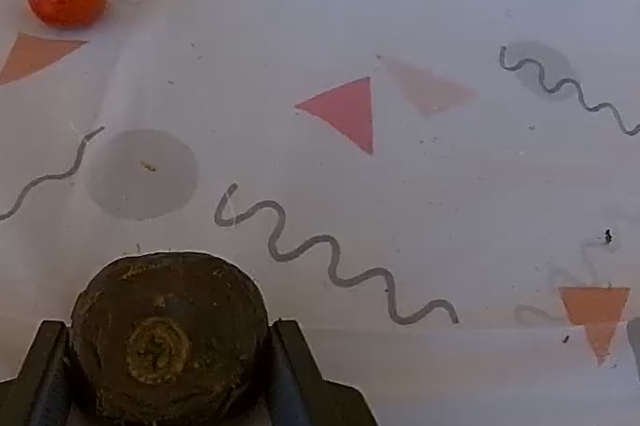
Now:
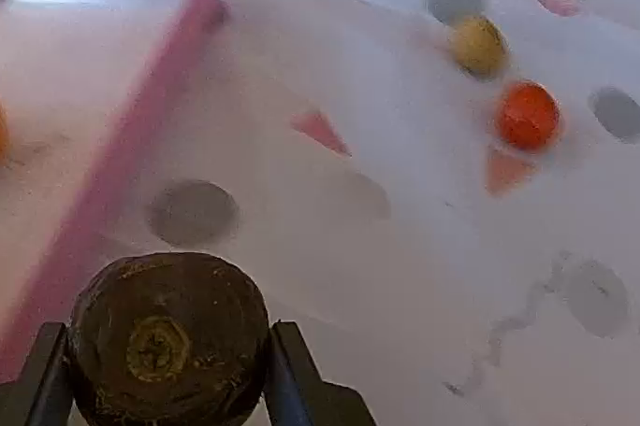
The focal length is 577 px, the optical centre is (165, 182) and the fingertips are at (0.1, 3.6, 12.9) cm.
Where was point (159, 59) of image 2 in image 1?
out of view
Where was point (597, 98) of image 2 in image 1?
out of view
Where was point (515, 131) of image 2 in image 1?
[41, 7]
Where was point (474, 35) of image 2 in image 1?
out of view
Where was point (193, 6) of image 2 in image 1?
out of view
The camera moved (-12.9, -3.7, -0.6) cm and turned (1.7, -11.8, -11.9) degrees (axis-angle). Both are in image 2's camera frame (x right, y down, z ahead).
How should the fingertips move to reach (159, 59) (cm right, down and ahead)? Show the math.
In image 1: out of view, so can't triangulate
Depth by eye ≈ 20.9 cm
Right of the camera = (x - centre x) * depth / focal length = (159 - 165) * 20.9 / 577 = -0.2 cm
Down from the camera = (y - centre y) * depth / focal length = (59 - 182) * 20.9 / 577 = -4.5 cm
Offset = (right, down, depth) - fingertips = (-0.2, -4.5, 20.9) - (0.1, 3.6, 12.9) = (-0.3, -8.1, 8.0) cm
If I closed now, would that point be between the fingertips? no
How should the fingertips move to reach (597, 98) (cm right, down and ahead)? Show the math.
In image 1: out of view, so can't triangulate
Depth by eye ≈ 21.4 cm
Right of the camera ≈ 20.4 cm
Down from the camera ≈ -4.0 cm
Offset = (right, down, depth) - fingertips = (20.4, -4.0, 21.4) - (0.1, 3.6, 12.9) = (20.3, -7.6, 8.5) cm
If I closed now, would that point be between the fingertips? no
